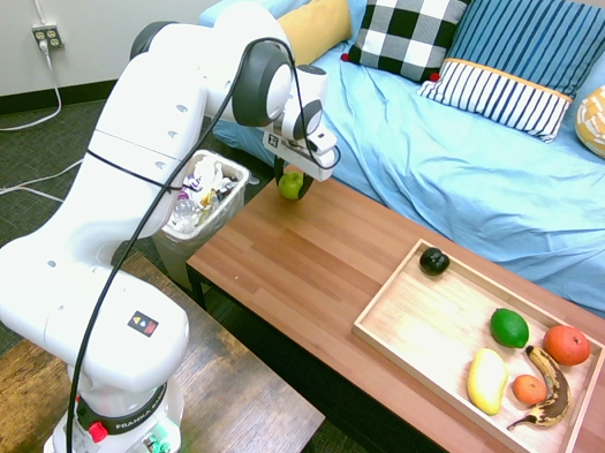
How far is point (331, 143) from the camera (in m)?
1.056
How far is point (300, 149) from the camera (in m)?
1.102
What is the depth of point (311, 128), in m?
0.963
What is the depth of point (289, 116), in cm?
93.3
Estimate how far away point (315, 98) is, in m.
0.968
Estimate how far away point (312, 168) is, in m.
1.095
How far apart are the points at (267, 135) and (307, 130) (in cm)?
22.6
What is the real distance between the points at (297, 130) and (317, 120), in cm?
6.3
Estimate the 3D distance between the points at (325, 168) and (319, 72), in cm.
22.4
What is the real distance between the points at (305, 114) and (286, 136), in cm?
6.5
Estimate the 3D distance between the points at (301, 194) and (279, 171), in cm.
8.5
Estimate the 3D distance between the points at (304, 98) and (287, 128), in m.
0.071
